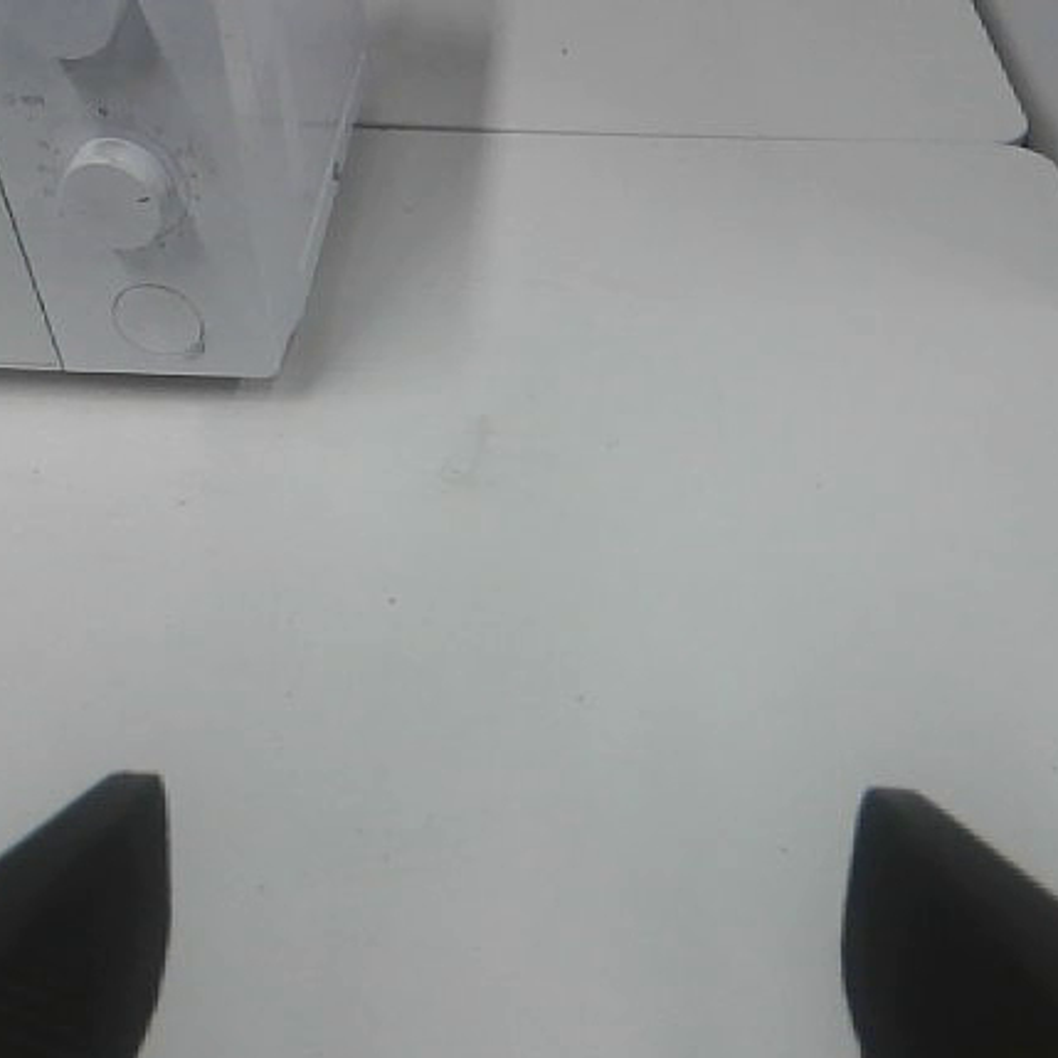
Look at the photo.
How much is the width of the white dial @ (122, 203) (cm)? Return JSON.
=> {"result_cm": 4.1}
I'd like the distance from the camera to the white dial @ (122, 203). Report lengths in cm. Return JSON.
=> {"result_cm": 45.0}
